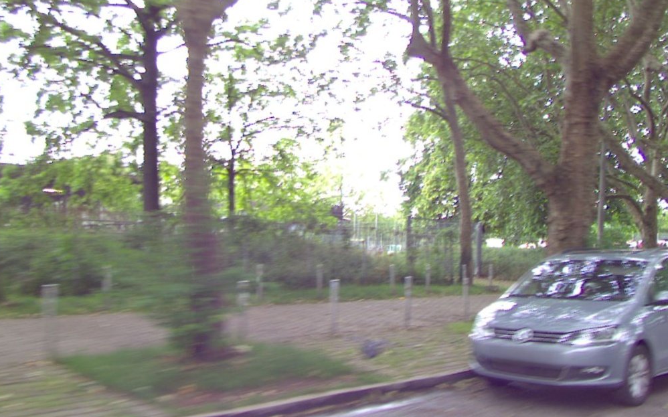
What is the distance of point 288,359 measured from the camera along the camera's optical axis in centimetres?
779

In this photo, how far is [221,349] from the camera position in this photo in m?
7.61

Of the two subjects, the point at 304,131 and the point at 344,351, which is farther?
the point at 304,131

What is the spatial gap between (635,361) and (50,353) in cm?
652

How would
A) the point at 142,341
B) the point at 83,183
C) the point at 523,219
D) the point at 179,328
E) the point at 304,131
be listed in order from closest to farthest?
the point at 179,328 → the point at 142,341 → the point at 83,183 → the point at 304,131 → the point at 523,219

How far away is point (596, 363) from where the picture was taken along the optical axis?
23.1 feet

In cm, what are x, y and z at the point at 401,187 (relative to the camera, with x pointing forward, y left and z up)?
(5460, -535, 161)

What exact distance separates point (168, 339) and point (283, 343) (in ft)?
9.18

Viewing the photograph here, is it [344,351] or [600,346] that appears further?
[344,351]

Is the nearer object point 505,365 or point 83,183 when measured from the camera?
point 505,365

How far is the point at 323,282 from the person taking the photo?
20.5m

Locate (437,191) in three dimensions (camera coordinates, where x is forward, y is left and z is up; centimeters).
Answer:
(4907, -730, 116)

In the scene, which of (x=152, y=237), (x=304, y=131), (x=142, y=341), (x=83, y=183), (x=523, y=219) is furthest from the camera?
(x=523, y=219)

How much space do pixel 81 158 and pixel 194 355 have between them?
21060mm

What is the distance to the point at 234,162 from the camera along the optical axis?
90.1ft

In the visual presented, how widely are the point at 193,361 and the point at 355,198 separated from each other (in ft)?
171

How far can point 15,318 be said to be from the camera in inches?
427

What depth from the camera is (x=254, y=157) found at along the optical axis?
106 ft

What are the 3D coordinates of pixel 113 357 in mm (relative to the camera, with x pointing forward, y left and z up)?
(7451, 2576, -1675)

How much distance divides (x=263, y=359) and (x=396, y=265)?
16.4 metres

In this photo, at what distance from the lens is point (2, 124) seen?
2451cm

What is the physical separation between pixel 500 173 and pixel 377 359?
31961 millimetres

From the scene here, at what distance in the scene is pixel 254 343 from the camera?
867cm
